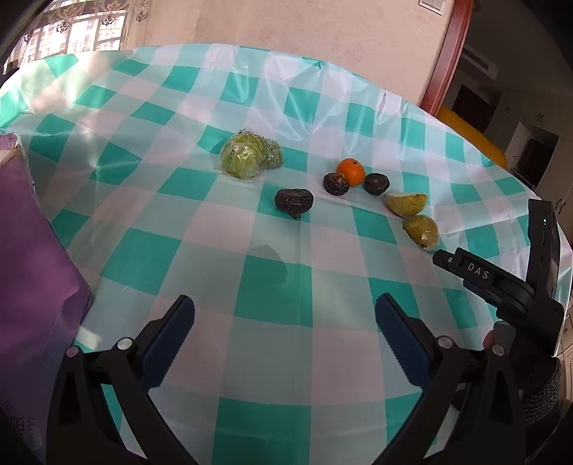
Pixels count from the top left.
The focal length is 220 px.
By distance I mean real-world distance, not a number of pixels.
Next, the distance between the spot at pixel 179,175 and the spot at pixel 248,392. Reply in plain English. The spot at pixel 179,175 and the spot at pixel 248,392 are 23.8 cm apart.
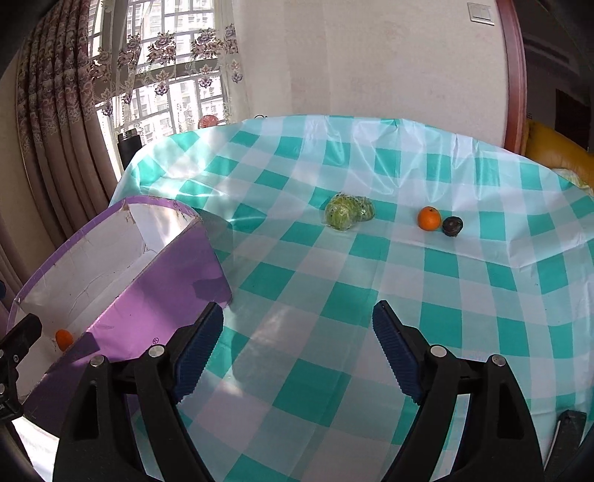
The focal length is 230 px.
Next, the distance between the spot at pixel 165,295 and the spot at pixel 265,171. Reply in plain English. The spot at pixel 165,295 and the spot at pixel 265,171 are 34.7 cm apart.
